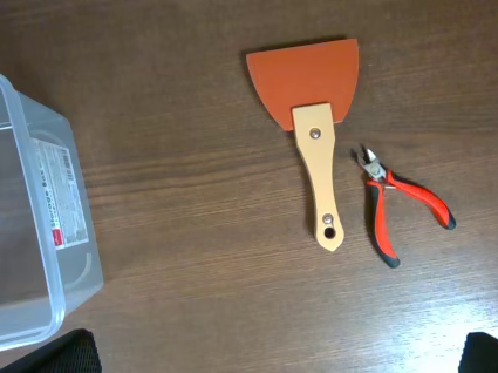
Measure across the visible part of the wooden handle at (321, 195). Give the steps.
True size ≈ 12.8 cm
Endpoints: (311, 105), (327, 250)
Apparent size = √((327 - 311)² + (250 - 105)²) = 146 px
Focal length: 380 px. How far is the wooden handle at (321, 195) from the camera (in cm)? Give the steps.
Depth = focal length × true size / apparent size = 380 × 12.8 / 146 = 33.3 cm
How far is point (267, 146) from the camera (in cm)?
35.0
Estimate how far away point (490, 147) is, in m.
0.35
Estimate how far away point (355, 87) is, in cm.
35.1
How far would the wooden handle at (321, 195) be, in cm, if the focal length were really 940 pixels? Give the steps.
Depth = focal length × true size / apparent size = 940 × 12.8 / 146 = 82.4 cm
